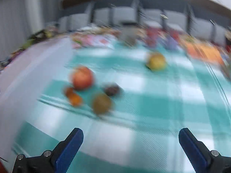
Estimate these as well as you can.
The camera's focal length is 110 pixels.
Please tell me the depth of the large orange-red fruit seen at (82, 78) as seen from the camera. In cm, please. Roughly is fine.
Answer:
25 cm
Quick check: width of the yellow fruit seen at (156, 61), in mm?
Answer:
61 mm
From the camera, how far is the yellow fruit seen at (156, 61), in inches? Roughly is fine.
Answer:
12 in
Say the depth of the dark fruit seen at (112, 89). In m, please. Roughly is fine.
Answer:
0.25 m
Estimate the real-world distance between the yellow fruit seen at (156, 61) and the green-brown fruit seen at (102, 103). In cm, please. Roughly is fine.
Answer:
21 cm
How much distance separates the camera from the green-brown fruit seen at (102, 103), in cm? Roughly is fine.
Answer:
21 cm
